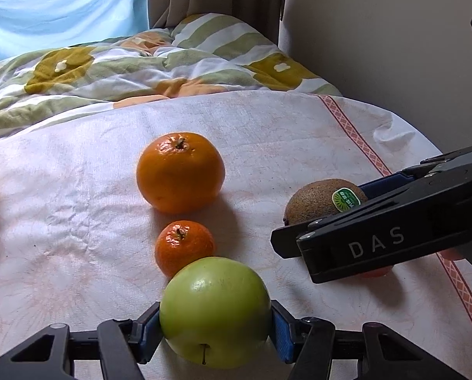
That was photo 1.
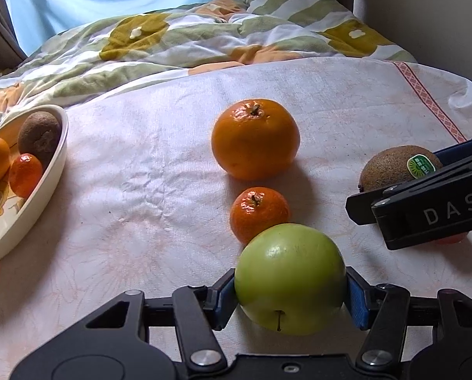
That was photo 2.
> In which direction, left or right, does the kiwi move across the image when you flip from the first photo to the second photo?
Right
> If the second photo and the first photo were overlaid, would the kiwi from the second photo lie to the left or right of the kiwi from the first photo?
Right
